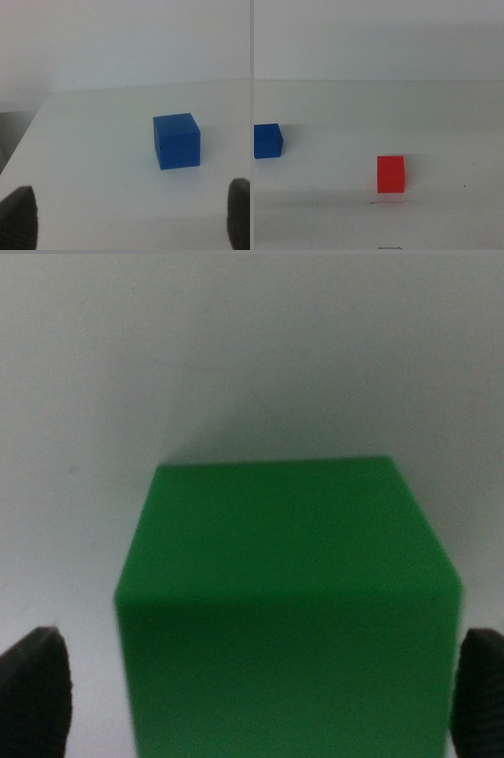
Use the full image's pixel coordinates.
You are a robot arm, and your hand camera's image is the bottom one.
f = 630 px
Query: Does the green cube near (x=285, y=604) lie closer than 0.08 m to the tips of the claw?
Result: Yes
